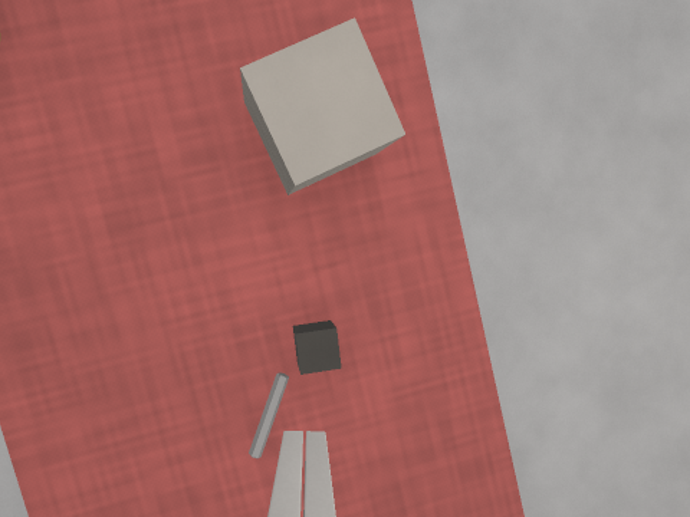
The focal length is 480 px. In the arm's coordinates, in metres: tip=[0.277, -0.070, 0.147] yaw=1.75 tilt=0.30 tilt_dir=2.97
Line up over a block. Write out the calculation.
Block: pixel (316, 346)
Where the gripper would land: (284, 356)
Gap right in the image ≈ 0.015 m
Gap up in the image ≈ 0.010 m
Image right, in the arm's axes = (cos(yaw), sin(yaw)) = (cos(1.75), sin(1.75)) = (-0.178, 0.984)
Image up, in the arm's axes = (-sin(yaw), cos(yaw)) = (-0.984, -0.178)
Move = gap right * image right + gap up * image up = 0.015 * (-0.178, 0.984) + 0.010 * (-0.984, -0.178) = (-0.013, 0.013) m
New position = tip + move = (0.277, -0.070) + (-0.013, 0.013) = (0.264, -0.057) m
Length of the move = sqrt((-0.013)^2 + 0.013^2) = 0.018 m
Lined up already (within 0.02 m)? 0.018 < 0.02, so yes
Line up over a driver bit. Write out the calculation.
Driver bit: pixel (269, 415)
Where the gripper would land: (284, 356)
Gap right in the image ≈ -0.008 m
Gap up in the image ≈ -0.031 m
Image right, in the arm's axes = (cos(yaw), sin(yaw)) = (cos(1.75), sin(1.75)) = (-0.178, 0.984)
Image up, in the arm's axes = (-sin(yaw), cos(yaw)) = (-0.984, -0.178)
Move = gap right * image right + gap up * image up = -0.008 * (-0.178, 0.984) + (-0.031) * (-0.984, -0.178) = (0.032, -0.002) m
New position = tip + move = (0.277, -0.070) + (0.032, -0.002) = (0.309, -0.072) m
Length of the move = sqrt(0.032^2 + (-0.002)^2) = 0.032 m
Lined up already (within 0.02 m)? 0.032 >= 0.02, so no
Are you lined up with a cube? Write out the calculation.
Cube: pixel (319, 105)
Where the gripper would land: (284, 356)
Gap right in the image ≈ 0.009 m
Gap up in the image ≈ 0.124 m
Image right, in the arm's axes = (cos(yaw), sin(yaw)) = (cos(1.75), sin(1.75)) = (-0.178, 0.984)
Image up, in the arm's axes = (-sin(yaw), cos(yaw)) = (-0.984, -0.178)
Move = gap right * image right + gap up * image up = 0.009 * (-0.178, 0.984) + 0.124 * (-0.984, -0.178) = (-0.124, -0.013) m
New position = tip + move = (0.277, -0.070) + (-0.124, -0.013) = (0.153, -0.083) m
Length of the move = sqrt((-0.124)^2 + (-0.013)^2) = 0.125 m
Lined up (within 0.02 m)? 0.125 >= 0.02, so no
